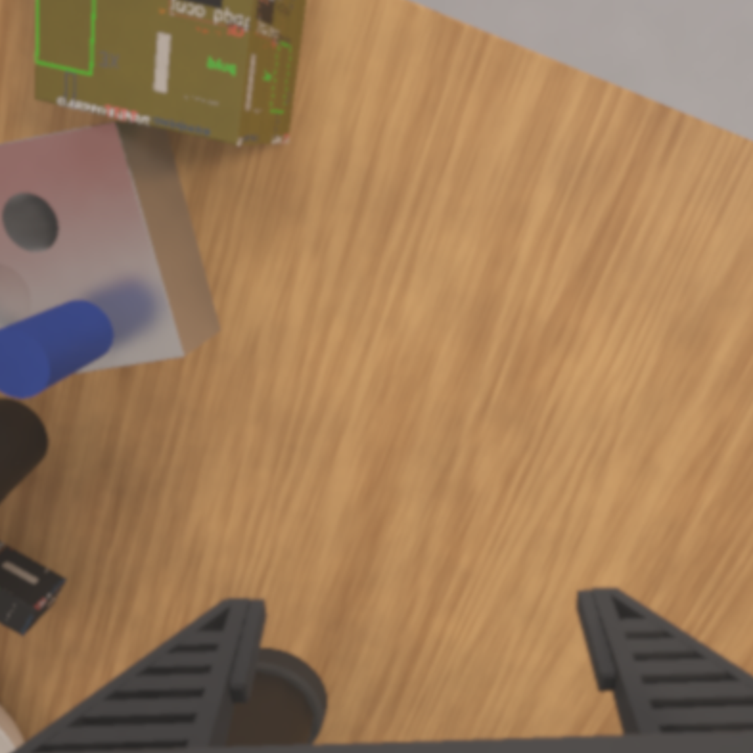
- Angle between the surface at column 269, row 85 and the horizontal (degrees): 90
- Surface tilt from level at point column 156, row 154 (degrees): 90
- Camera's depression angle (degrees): 71
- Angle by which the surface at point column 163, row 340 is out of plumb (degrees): 90
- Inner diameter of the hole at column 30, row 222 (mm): 31
